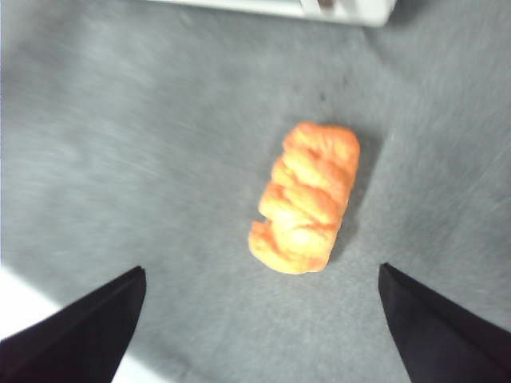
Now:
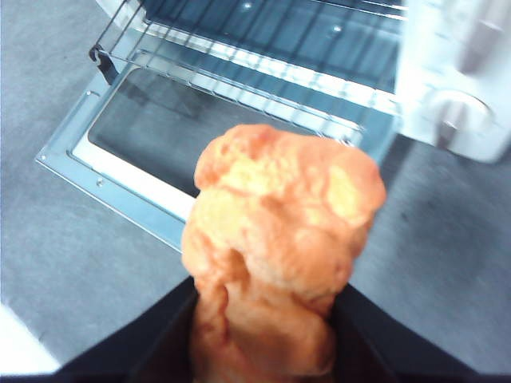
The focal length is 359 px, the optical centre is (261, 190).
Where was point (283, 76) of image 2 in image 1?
out of view
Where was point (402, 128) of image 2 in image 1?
[304, 8]
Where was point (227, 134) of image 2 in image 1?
moved
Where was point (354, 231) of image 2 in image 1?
moved
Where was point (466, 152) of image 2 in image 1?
[362, 16]
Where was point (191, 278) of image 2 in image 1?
on the gripper
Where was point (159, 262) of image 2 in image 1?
[110, 187]
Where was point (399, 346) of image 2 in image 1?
on the gripper
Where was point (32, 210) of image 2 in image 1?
out of view
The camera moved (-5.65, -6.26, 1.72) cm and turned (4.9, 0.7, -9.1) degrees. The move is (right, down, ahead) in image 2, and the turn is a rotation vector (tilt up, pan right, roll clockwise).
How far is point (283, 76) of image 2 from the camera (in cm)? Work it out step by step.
Match in image 1: out of view, so can't triangulate
Estimated depth ~ 31.9 cm
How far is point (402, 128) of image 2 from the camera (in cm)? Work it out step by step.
Match in image 1: (304, 8)
Lens distortion: small
Corrected for the turn = (304, 8) rotated by (-4.9, -0.7, 9.1) degrees = (323, 53)
Disparity in x = 323 - 402 = -79 px
Pixels from centre = 323 - 261 = 62 px
Depth = (focal length * move right - pixels from centre * move ahead) / disparity = (359 * (-5.65) - 62 * 1.72) / (-79) = (-2028.35 - 106.64) / (-79) = -2134.99 / (-79) = 27.0 cm
